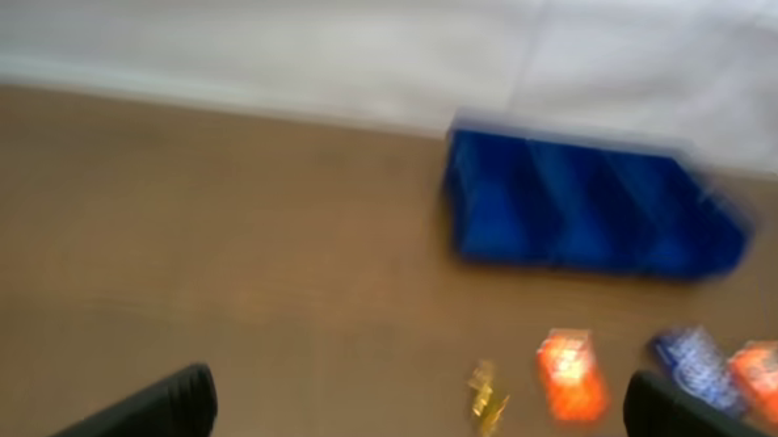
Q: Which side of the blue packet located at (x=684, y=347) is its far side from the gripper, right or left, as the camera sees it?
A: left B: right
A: B
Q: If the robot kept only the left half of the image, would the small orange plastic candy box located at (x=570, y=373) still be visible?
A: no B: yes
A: A
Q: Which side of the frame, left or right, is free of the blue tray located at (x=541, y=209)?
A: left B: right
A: A
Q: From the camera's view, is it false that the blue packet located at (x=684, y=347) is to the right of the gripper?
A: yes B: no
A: B
